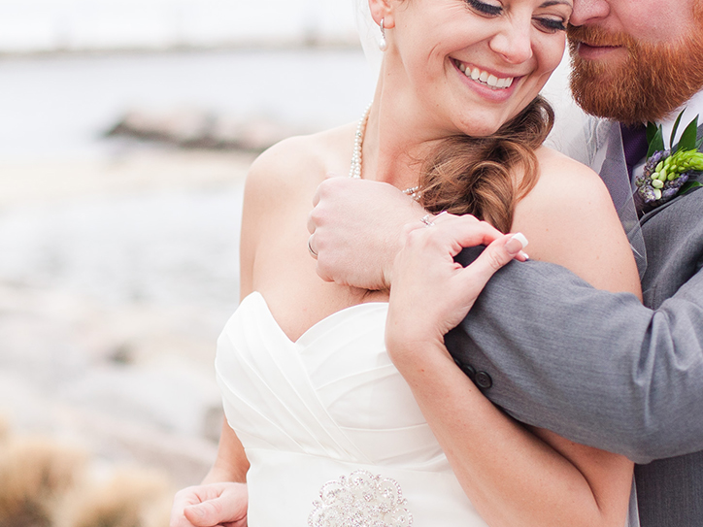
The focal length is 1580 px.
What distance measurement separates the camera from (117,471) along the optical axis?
717 cm

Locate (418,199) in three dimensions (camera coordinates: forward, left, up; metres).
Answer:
(2.10, -0.09, 0.08)

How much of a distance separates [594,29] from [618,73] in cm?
7

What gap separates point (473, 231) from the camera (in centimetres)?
187

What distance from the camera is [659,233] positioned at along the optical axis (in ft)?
6.77

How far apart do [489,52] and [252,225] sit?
20.7 inches

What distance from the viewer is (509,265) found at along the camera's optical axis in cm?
185

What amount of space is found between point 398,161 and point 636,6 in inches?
15.6

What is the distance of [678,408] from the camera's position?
5.66 ft

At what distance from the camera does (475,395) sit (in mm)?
1863

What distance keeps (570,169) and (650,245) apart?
0.16 metres

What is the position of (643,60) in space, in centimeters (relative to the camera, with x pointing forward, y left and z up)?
(208, -38, 26)

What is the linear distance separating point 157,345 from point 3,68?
59.6m

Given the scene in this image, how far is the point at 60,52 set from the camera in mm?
72913

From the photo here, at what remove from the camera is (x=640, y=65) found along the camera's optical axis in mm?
2086

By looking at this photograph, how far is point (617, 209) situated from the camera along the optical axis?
2.14m

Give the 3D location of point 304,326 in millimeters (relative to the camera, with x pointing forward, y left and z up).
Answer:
(2179, 65, -88)
